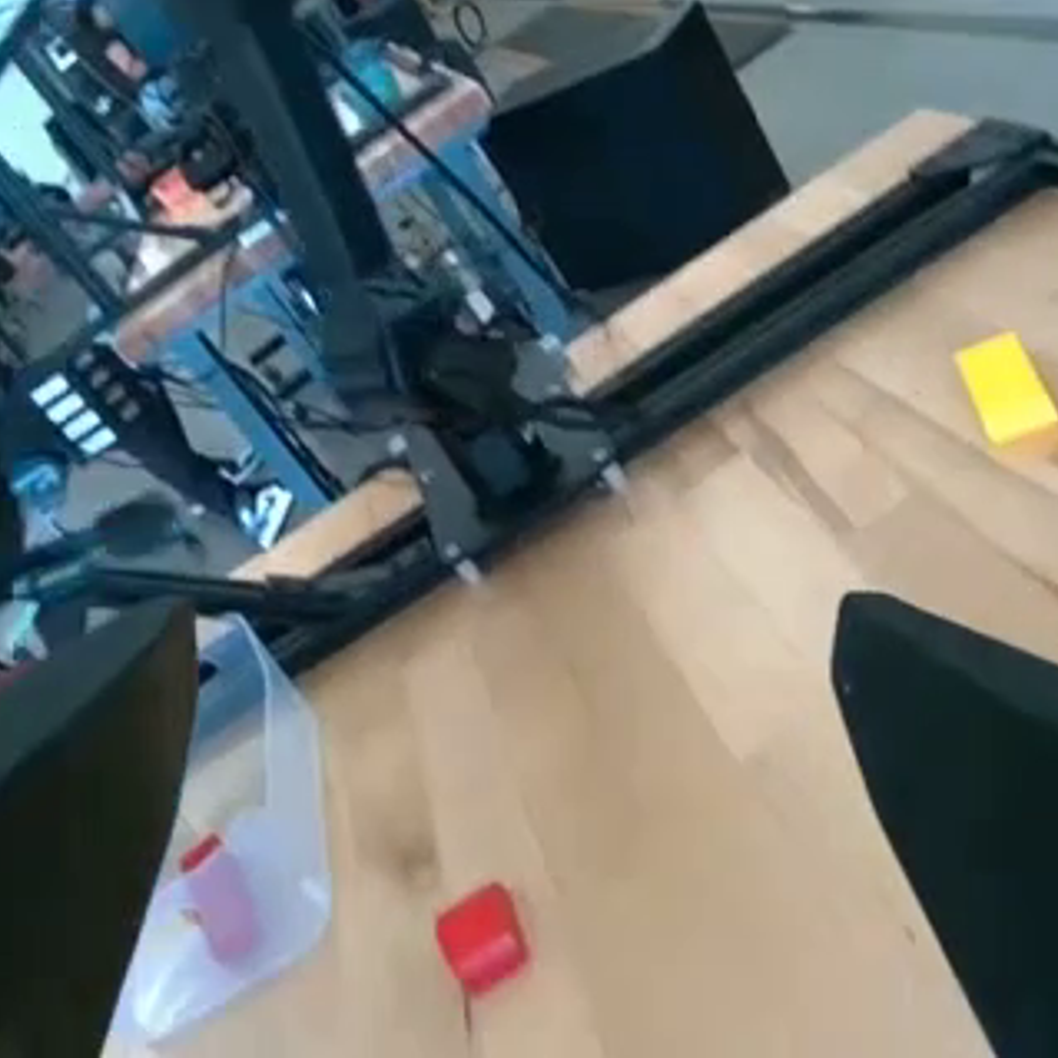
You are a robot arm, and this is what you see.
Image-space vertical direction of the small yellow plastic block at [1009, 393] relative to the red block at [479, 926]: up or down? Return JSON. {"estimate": "up"}
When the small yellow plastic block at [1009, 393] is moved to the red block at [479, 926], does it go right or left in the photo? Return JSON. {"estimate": "left"}
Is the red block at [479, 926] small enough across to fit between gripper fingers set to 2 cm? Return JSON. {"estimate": false}
